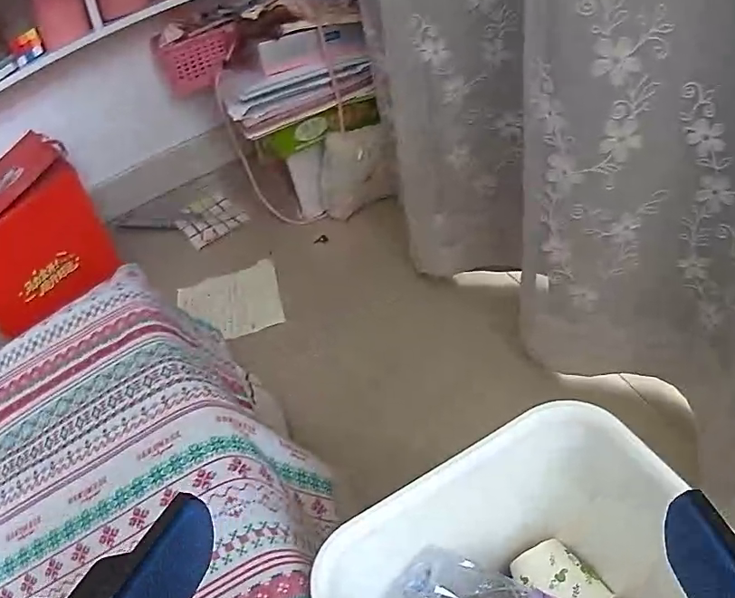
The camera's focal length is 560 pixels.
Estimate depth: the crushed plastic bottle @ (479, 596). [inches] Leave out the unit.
13.5
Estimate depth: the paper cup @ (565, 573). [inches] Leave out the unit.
16.5
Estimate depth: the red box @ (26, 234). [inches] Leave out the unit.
30.7
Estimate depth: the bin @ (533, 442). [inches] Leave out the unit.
13.9
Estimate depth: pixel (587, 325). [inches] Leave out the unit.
22.9
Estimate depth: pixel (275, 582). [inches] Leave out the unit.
11.8
